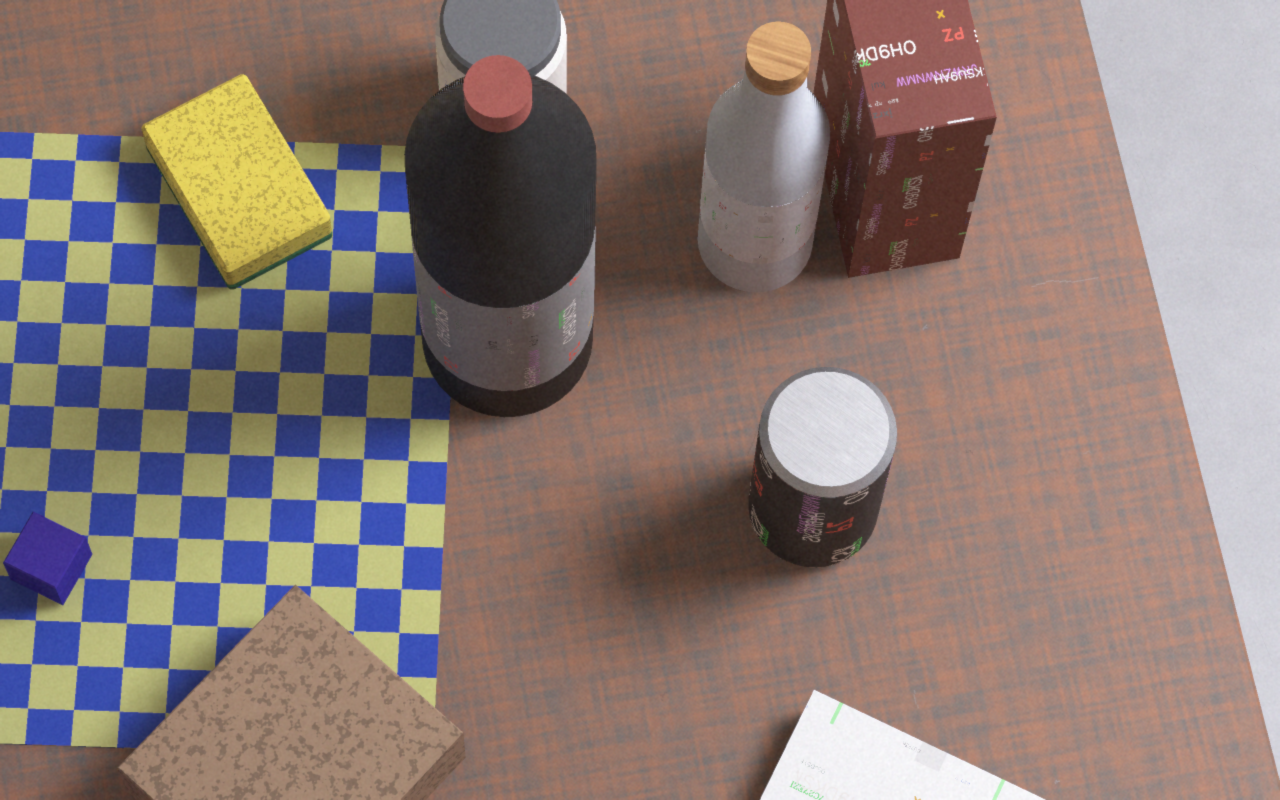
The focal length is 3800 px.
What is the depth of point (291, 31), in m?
2.015
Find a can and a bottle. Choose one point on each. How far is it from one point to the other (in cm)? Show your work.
Can: at (821, 466), depth ≈ 181.0 cm
Bottle: at (764, 166), depth ≈ 182.8 cm
Gap across the image ≈ 14.6 cm
Depth gap = 182.8 − 181.0 = 1.8 cm
Straight-line distance = √(gap across the image² + depth gap²) = √(14.6² + 1.8²) = 14.7 cm
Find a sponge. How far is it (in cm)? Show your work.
Pixel: (237, 181)
Opposite edges: (190, 100), (285, 262)
Apparent span = √((285 − 190)² + (262 − 100)²) = 188 px
True span ≈ 9.9 cm
Distance = focal length × true span ÷ apparent span = 3800 × 9.9 ÷ 188 = 200.1 cm
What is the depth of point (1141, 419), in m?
1.951
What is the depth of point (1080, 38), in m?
2.022
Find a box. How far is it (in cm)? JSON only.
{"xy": [297, 723], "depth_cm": 183.5}
